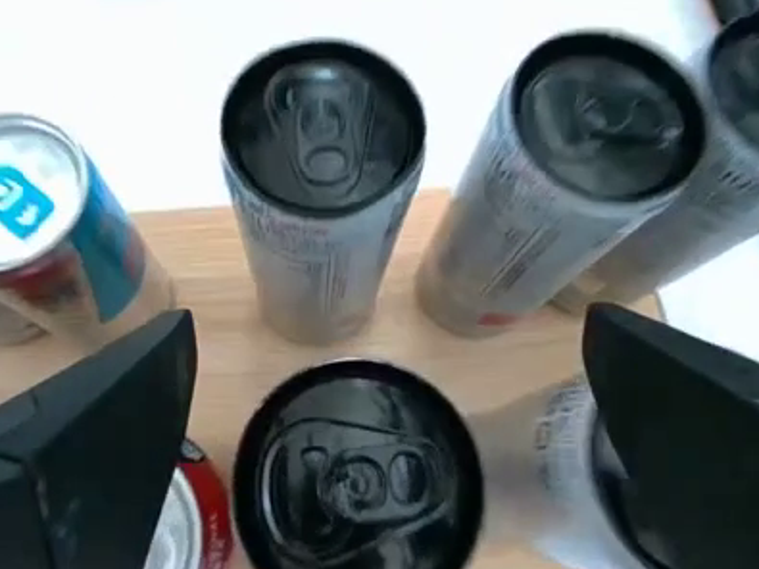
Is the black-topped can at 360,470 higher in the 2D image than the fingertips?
No.
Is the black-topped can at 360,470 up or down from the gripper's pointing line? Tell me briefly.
The gripper should go down.
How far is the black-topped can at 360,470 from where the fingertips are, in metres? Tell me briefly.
Roughly 0.046 meters.
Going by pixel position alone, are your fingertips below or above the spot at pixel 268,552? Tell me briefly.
The fingertips appear above the spot at pixel 268,552 in the image.
